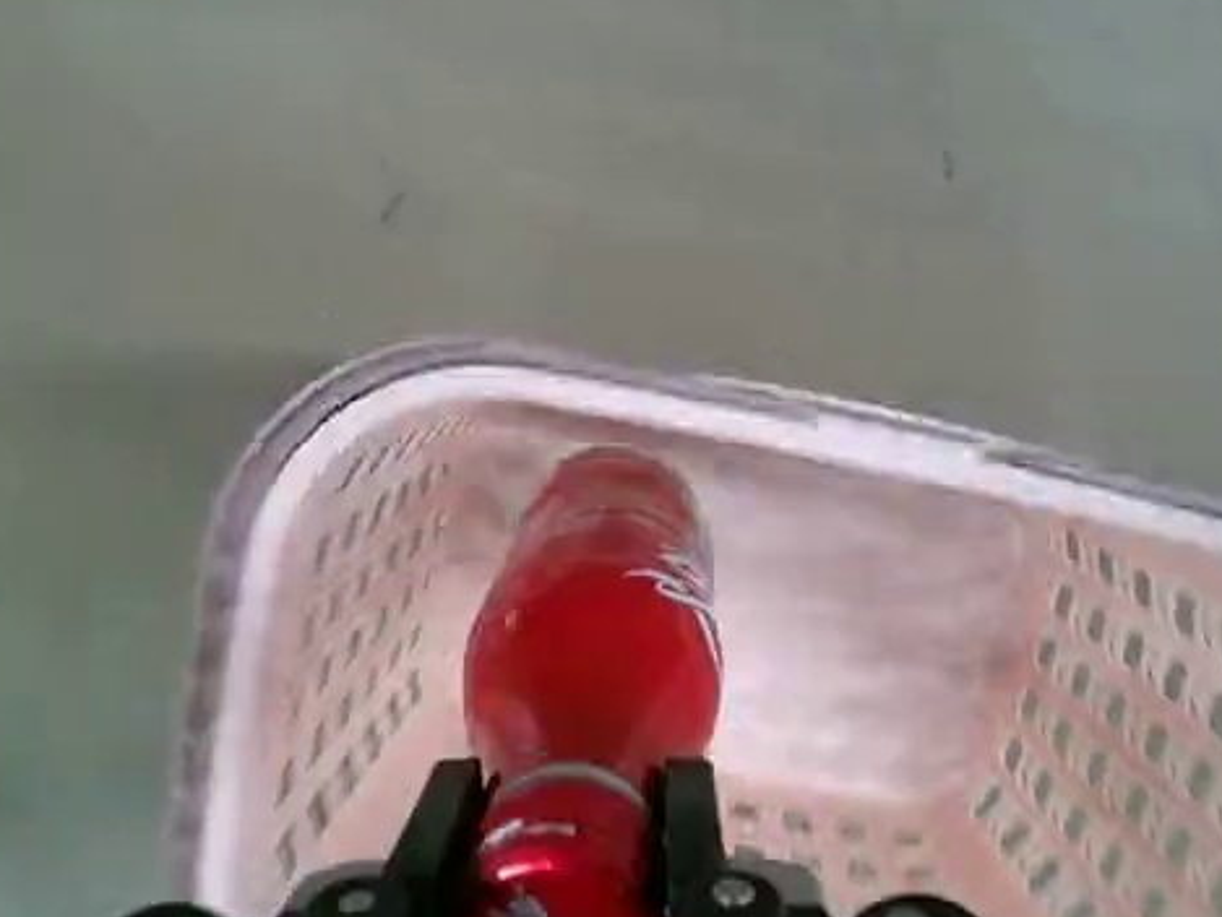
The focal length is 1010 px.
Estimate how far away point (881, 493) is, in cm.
40.1
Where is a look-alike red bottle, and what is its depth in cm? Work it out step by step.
Position in the image: (592, 670)
Edge pixels: (471, 737), (708, 742)
Span in the image = sqrt((708 - 471)^2 + (742 - 737)^2) = 237 px
True span ≈ 4.0 cm
Distance from the camera = focal length * true span / span in the image = 1010 * 4.0 / 237 = 17.0 cm
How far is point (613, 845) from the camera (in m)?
0.127
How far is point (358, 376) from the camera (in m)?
0.231
